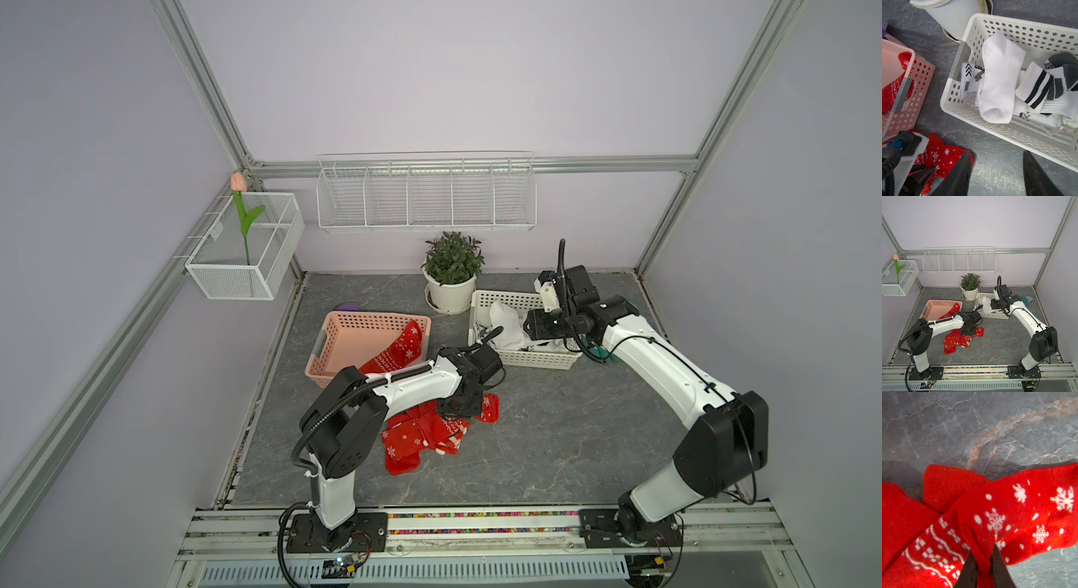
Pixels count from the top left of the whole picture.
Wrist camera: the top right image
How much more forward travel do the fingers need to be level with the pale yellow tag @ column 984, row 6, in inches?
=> about 11 inches
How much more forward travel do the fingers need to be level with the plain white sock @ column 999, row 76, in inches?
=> about 6 inches
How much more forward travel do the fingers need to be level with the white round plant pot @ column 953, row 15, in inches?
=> about 8 inches
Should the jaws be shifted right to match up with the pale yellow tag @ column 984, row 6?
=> no
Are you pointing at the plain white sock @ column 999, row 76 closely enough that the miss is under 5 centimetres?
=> yes
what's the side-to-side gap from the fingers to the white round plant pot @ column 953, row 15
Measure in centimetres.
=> 9 centimetres to the left
